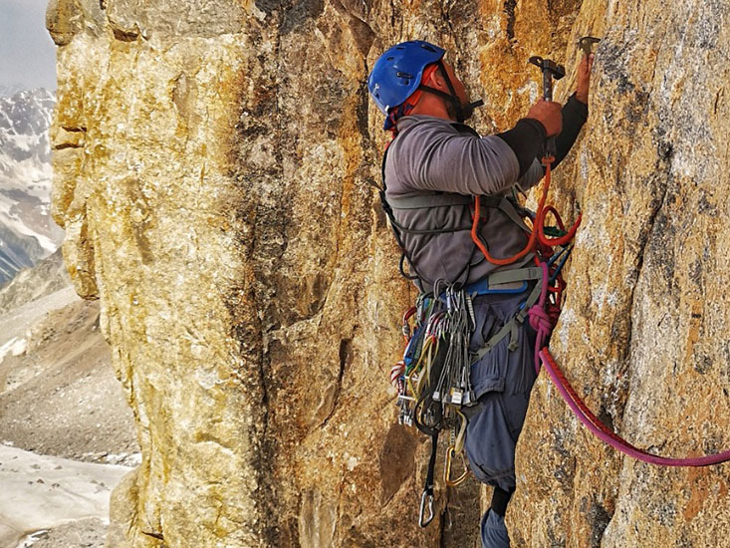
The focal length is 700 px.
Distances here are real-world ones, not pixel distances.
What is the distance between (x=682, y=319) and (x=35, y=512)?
19.4 metres

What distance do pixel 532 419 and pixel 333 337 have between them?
10.6 feet

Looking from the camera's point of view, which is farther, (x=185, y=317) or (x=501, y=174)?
(x=185, y=317)

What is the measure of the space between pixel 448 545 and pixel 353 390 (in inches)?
65.0

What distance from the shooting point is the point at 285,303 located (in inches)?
256

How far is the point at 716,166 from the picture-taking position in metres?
2.53

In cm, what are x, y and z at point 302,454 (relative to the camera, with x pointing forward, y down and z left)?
(649, 167, 58)

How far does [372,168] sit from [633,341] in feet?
12.4

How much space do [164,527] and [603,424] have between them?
17.3ft

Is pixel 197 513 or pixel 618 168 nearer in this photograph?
pixel 618 168

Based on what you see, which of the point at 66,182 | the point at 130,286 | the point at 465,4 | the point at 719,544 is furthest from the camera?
the point at 66,182

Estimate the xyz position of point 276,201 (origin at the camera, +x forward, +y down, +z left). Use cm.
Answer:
(643, -66, 81)

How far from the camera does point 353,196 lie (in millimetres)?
6470

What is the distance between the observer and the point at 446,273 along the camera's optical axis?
392 cm

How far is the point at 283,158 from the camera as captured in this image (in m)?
6.42

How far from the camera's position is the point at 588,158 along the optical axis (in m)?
3.51

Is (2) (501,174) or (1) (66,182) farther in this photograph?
(1) (66,182)

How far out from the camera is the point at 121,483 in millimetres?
8167

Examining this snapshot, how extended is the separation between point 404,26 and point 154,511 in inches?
205

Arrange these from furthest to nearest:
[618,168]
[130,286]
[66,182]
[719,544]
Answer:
[66,182] → [130,286] → [618,168] → [719,544]

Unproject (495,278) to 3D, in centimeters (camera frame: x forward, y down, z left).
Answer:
(383, 2, -71)

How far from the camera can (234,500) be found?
256 inches

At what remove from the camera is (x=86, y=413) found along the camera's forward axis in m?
28.1
